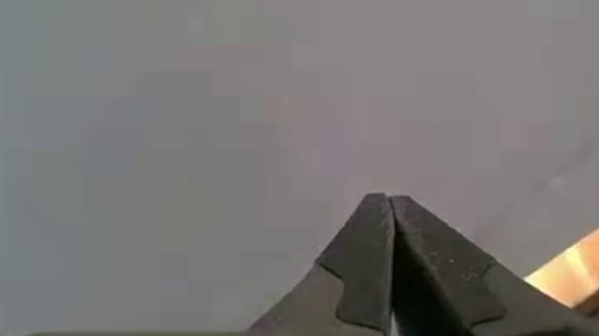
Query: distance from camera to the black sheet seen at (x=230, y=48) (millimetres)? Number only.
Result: 174
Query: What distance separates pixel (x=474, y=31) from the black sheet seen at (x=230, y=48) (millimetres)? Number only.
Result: 85
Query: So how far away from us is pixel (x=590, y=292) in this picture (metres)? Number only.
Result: 0.199
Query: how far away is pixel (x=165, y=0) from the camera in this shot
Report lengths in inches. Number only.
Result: 6.7
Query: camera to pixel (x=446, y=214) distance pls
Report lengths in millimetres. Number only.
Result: 189
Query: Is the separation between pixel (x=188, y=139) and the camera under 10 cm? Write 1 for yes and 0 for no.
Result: 0
